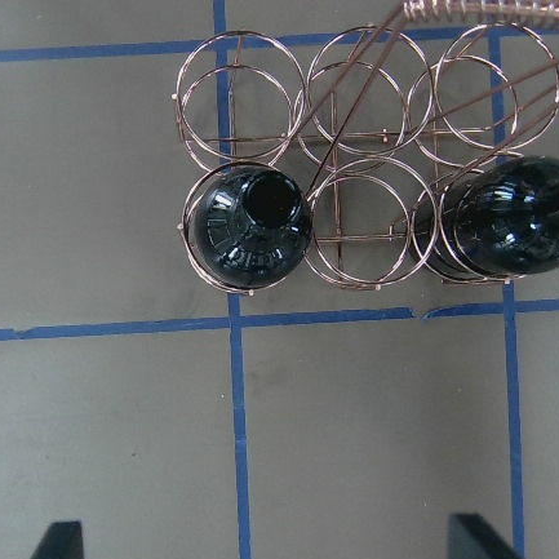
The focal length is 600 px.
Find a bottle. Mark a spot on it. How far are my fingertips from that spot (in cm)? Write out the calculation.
Where the fingertips would meet: pixel (262, 530), depth ≈ 16.0 cm
Bottle: pixel (253, 218), depth ≈ 25.9 cm
Ahead = object depth - fingertip depth = 25.9 - 16.0 = 9.9 cm
Right of the fingertips ≈ 0.3 cm
Down from the fingertips ≈ -9.8 cm
Total distance = √(ahead² + right² + down²) = √(9.9² + 0.3² + (-9.8)²) = 13.9 cm
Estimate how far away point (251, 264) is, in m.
0.343
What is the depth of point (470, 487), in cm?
51.8
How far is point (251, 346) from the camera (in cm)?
51.5
